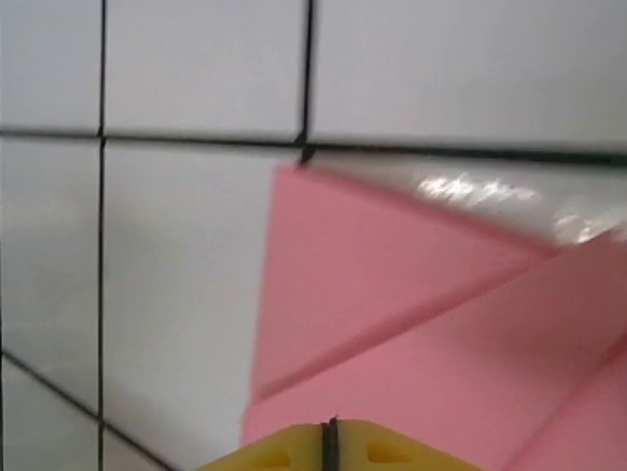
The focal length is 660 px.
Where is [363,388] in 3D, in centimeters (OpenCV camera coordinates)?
(1.1, 3.3, 14.3)

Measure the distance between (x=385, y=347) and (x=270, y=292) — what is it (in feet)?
0.122

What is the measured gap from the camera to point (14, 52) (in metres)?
0.273

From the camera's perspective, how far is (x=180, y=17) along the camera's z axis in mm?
184

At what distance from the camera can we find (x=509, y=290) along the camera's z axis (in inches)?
4.57

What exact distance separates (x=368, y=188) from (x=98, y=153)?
0.398ft

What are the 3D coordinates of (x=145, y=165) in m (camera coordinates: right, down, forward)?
(-0.052, -0.022, 0.202)

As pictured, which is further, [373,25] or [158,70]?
[158,70]

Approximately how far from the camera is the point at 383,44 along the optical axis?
133 millimetres

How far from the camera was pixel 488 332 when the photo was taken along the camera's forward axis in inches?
4.72

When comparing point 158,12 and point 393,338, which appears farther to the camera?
point 158,12

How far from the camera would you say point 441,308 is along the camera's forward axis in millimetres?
127

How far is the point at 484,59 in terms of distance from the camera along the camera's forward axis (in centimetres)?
11.6

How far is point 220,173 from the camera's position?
0.574 ft

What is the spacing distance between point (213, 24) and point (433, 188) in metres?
0.082

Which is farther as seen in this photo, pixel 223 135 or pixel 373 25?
pixel 223 135

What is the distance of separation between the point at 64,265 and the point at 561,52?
7.92 inches

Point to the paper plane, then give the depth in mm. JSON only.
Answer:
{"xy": [484, 345], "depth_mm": 121}
